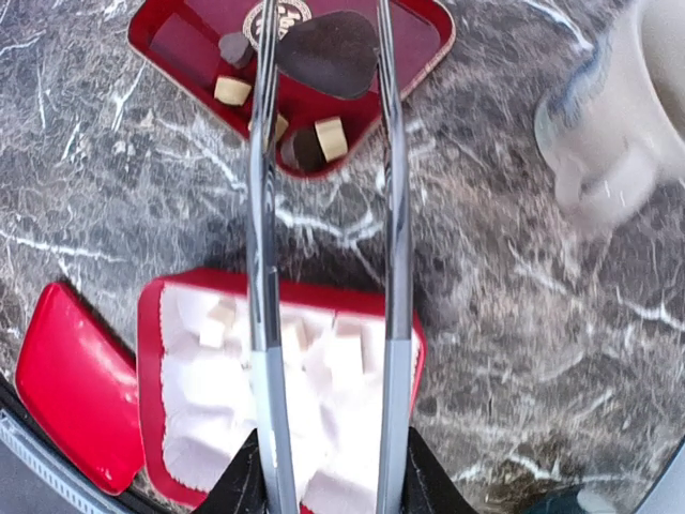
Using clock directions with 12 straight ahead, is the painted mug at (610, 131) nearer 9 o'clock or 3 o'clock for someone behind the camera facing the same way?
3 o'clock
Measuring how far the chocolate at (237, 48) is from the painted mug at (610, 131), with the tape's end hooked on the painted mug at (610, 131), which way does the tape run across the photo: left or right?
left
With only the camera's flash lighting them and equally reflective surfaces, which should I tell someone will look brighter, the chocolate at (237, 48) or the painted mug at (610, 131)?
the painted mug
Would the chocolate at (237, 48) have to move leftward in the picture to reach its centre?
no
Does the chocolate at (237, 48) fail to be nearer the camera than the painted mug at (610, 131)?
yes
